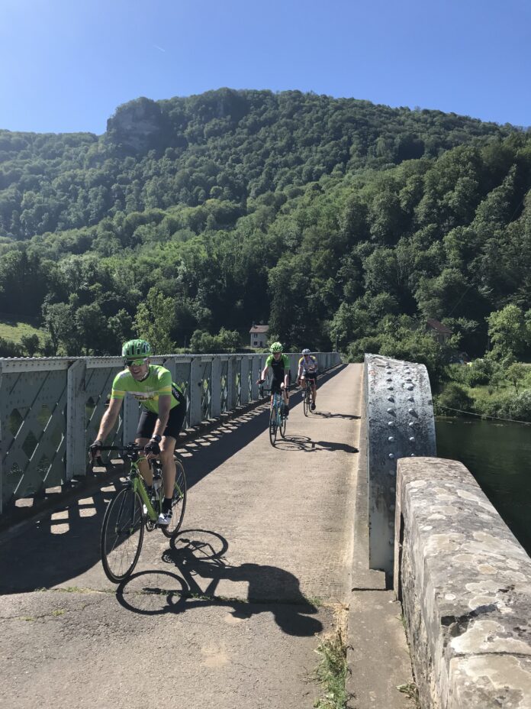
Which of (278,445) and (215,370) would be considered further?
(215,370)

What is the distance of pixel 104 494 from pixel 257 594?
9.20 ft

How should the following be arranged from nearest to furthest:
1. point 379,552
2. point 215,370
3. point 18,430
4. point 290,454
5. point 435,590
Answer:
point 435,590 → point 379,552 → point 18,430 → point 290,454 → point 215,370

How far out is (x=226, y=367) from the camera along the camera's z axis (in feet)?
39.9

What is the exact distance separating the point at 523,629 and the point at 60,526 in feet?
14.0

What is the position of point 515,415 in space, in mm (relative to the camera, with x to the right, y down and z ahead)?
(27491, 6673, 59375)

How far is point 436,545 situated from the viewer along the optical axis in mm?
1861

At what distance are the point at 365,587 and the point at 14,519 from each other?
3171 mm

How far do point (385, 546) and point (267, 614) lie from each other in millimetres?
835

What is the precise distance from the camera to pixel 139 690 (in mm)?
2488

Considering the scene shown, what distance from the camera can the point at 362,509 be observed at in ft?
15.5

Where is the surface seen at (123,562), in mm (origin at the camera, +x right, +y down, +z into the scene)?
(-980, 1432, 3717)

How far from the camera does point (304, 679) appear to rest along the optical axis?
102 inches

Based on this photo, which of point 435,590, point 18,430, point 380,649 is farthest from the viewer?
point 18,430

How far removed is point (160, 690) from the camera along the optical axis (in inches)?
97.7

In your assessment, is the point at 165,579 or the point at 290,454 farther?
the point at 290,454

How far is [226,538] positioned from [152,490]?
82 centimetres

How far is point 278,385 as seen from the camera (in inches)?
378

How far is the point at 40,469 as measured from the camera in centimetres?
535

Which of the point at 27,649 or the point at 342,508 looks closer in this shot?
the point at 27,649

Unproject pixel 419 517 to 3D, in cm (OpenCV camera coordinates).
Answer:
(61, 64, 213)

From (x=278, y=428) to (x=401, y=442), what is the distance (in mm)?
6711

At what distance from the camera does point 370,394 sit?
132 inches
